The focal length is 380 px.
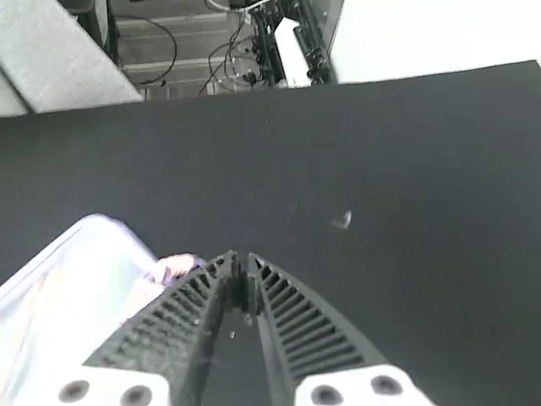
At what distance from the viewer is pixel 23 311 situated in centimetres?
34.8

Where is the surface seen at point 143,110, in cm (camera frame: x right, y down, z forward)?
(-14.0, -10.0, 43.9)

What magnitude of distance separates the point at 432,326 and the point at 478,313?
1.74 inches

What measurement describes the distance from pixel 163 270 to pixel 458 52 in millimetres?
527

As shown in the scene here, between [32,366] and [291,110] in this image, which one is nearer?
[32,366]

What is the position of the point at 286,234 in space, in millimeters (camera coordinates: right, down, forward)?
(21, 35, 374)

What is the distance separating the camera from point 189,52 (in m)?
1.149

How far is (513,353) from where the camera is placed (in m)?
0.327

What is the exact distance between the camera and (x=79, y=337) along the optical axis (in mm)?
339

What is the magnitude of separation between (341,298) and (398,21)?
1.868 feet

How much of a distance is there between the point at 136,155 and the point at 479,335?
0.373 m

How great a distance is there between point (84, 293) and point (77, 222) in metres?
0.071

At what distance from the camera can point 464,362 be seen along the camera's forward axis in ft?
1.069

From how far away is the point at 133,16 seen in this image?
120.9 cm

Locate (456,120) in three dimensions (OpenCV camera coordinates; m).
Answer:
(0.208, -0.085, 0.420)

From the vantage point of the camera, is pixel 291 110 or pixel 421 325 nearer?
pixel 421 325

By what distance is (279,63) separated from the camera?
1.030 meters

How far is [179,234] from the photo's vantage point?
37.7 centimetres

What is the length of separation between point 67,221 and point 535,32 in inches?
22.44

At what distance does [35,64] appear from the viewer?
433mm

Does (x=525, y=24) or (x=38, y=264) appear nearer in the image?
(x=38, y=264)
